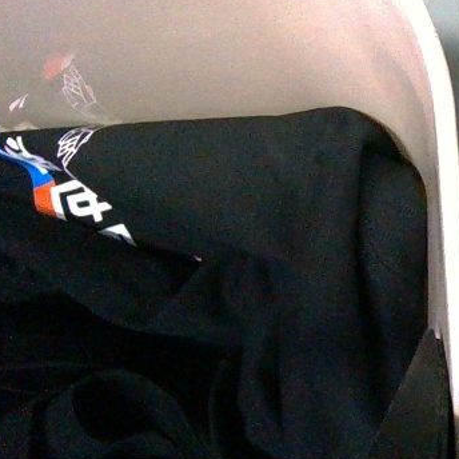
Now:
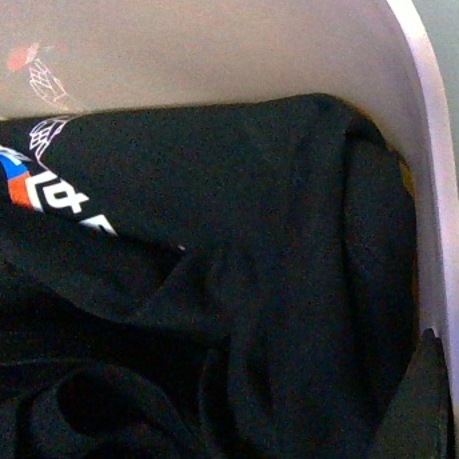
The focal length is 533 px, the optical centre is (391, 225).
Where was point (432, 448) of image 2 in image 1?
on the gripper
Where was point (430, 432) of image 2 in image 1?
on the gripper
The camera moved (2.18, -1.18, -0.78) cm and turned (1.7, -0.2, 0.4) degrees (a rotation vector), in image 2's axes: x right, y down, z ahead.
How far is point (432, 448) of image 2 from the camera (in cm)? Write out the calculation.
Same point in image 1: it moves with the camera, so can't triangulate
Depth ≈ 7.0 cm
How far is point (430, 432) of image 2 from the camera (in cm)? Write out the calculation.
Same point in image 1: it moves with the camera, so can't triangulate
Depth ≈ 7.2 cm
